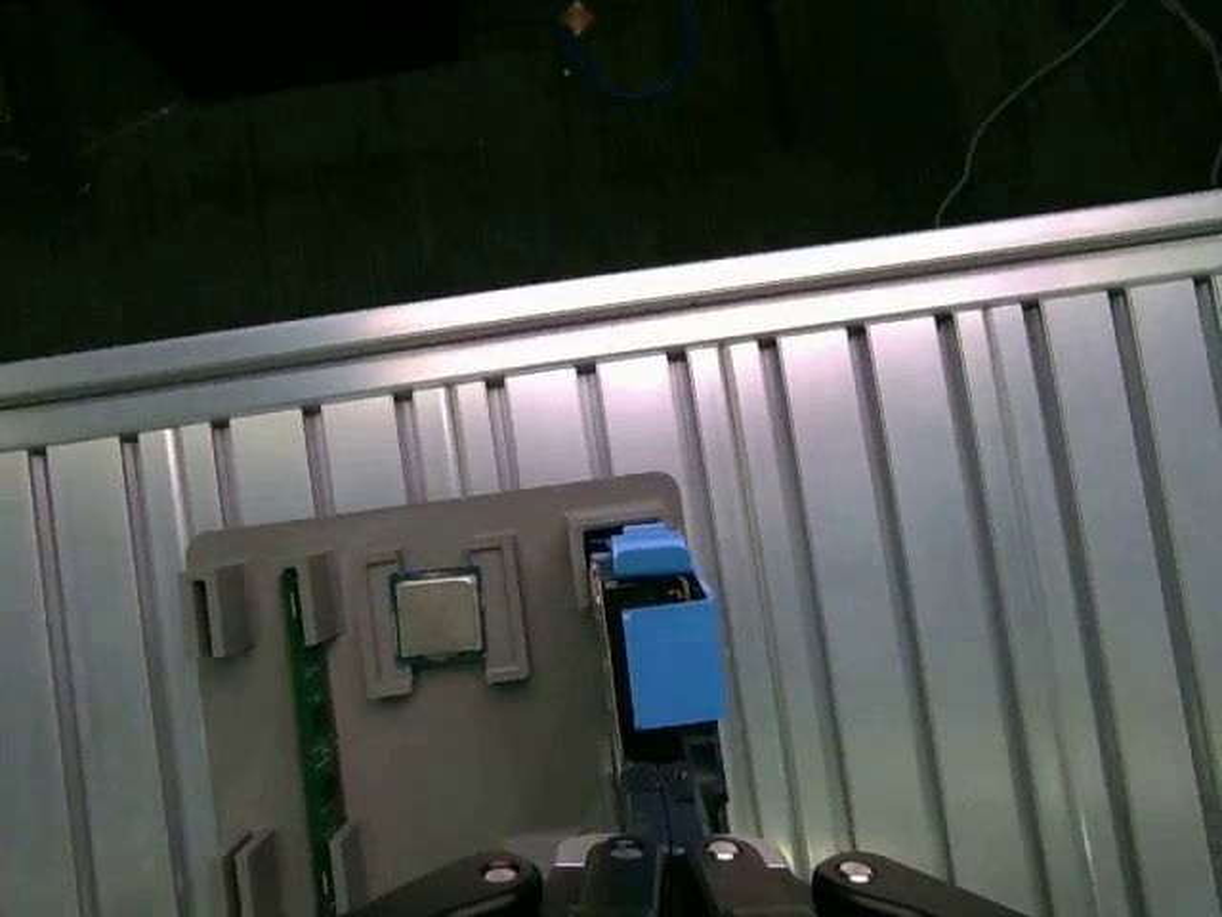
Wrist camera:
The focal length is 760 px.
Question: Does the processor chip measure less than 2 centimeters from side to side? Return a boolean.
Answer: false

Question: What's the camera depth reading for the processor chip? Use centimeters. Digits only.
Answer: 29.9

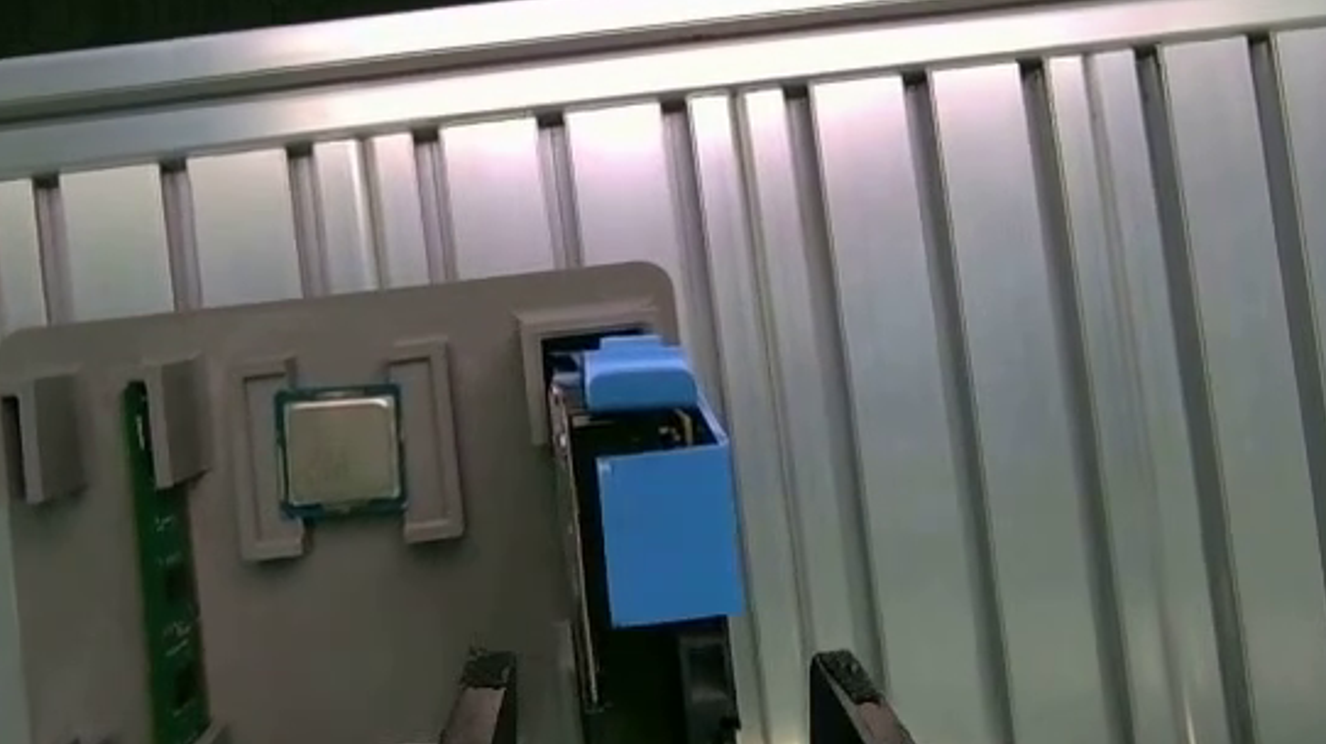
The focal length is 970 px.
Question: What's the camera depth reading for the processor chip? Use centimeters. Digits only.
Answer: 28.1

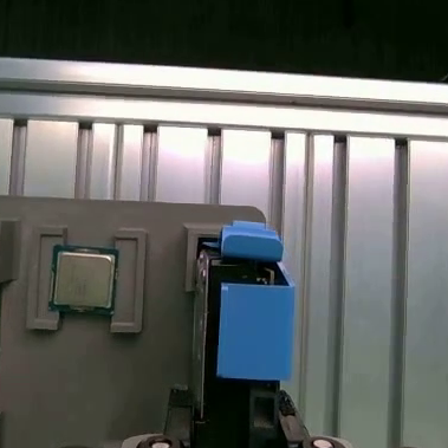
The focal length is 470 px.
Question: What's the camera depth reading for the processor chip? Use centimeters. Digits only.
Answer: 26.3

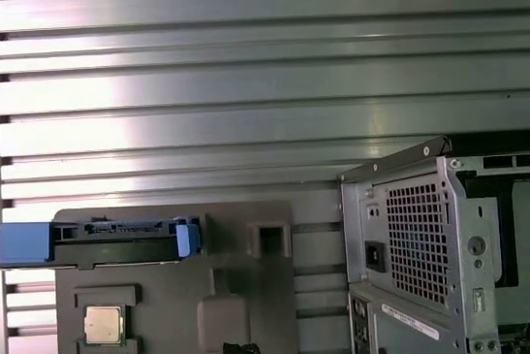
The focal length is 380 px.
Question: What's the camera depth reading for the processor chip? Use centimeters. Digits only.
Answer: 33.3

